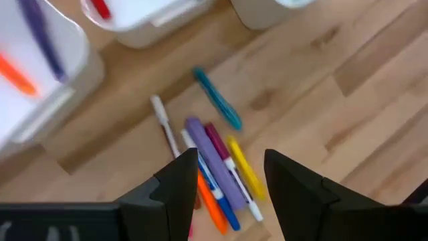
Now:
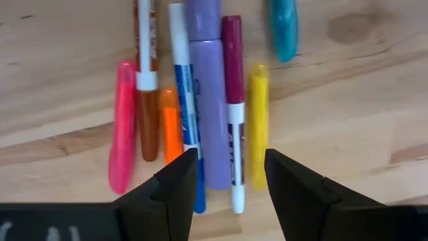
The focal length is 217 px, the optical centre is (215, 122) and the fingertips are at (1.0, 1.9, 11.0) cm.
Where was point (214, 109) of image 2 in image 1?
[218, 166]
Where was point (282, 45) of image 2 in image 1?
[234, 124]
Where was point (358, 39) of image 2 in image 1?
[267, 104]
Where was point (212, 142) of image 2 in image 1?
[225, 183]
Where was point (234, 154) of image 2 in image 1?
[239, 185]
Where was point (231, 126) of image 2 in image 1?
[230, 171]
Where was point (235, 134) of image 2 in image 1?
[234, 174]
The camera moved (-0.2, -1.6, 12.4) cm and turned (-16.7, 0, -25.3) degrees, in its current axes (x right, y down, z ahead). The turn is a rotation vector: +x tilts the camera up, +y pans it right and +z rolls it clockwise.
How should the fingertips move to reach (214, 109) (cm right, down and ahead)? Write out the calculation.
In image 1: (218, 166)
Lens distortion: small
With the camera's turn undone = (218, 166) rotated by (16.7, 0, 25.3) degrees = (213, 101)
Parallax in y = 101 - 109 = -8 px, too small to triangulate
Depth by eye ~ 12.5 cm
Right of the camera = (x - centre x) * depth / focal length = (214 - 215) * 12.5 / 217 = -0.1 cm
Down from the camera = (y - centre y) * depth / focal length = (109 - 122) * 12.5 / 217 = -0.7 cm
From the fingertips = (right, down, depth) - fingertips = (-0.1, -0.7, 12.5) - (1.0, 1.9, 11.0) = (-1.1, -2.6, 1.5) cm
Would closing now pinch that exact spot? no
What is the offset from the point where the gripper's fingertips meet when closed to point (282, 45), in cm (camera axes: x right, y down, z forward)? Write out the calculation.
In image 1: (234, 124)
Lens distortion: small
With the camera's turn undone = (234, 124) rotated by (16.7, 0, 25.3) degrees = (246, 70)
Parallax in x = 246 - 282 = -36 px
Pixels from centre = 246 - 215 = 31 px
Depth = (focal length * move right - pixels from centre * move ahead) / parallax = (217 * (-0.2) - 31 * 12.4) / (-36) = (-43.4 - 384.4) / (-36) = -427.8 / (-36) = 11.9 cm
Right of the camera = (x - centre x) * depth / focal length = (282 - 215) * 11.9 / 217 = 3.7 cm
Down from the camera = (y - centre y) * depth / focal length = (45 - 122) * 11.9 / 217 = -4.2 cm
From the fingertips = (right, down, depth) - fingertips = (3.7, -4.2, 11.9) - (1.0, 1.9, 11.0) = (2.7, -6.1, 0.9) cm
Would closing now pinch that exact spot? no
